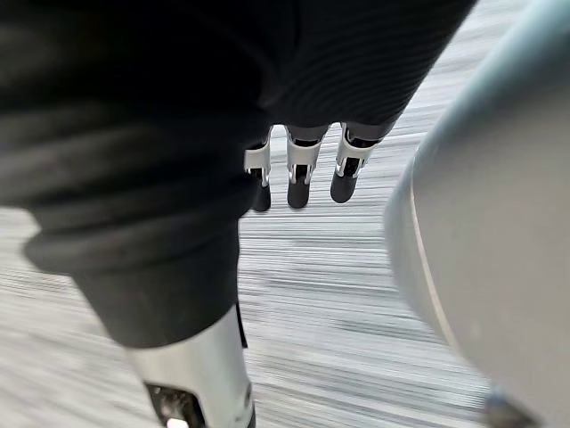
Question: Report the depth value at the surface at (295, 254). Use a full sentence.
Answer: The surface at (295, 254) lies at roughly 63.9 centimetres from the camera.

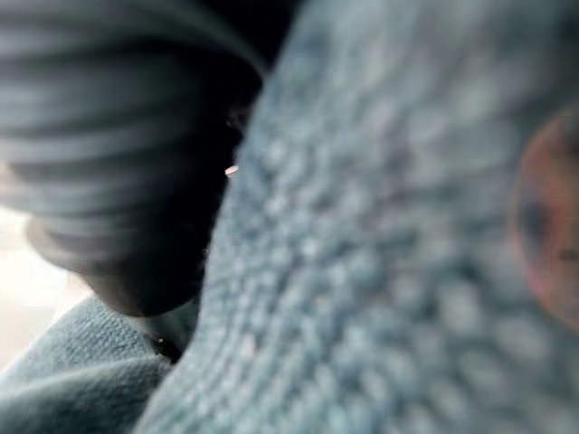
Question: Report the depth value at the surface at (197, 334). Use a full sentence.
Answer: The surface at (197, 334) lies at roughly 6.1 centimetres from the camera.

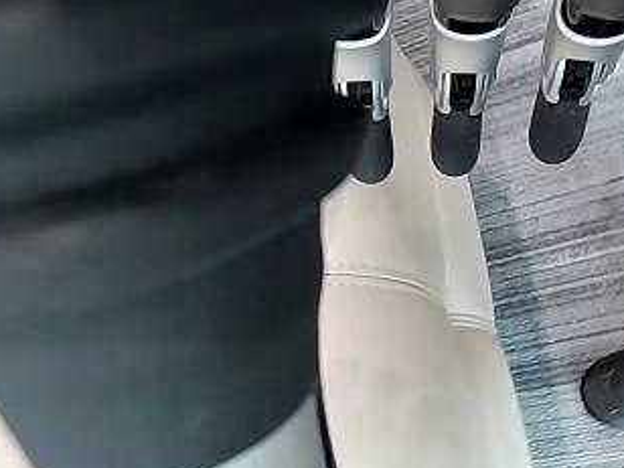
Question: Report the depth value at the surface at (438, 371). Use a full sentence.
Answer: The surface at (438, 371) lies at roughly 34.4 centimetres from the camera.

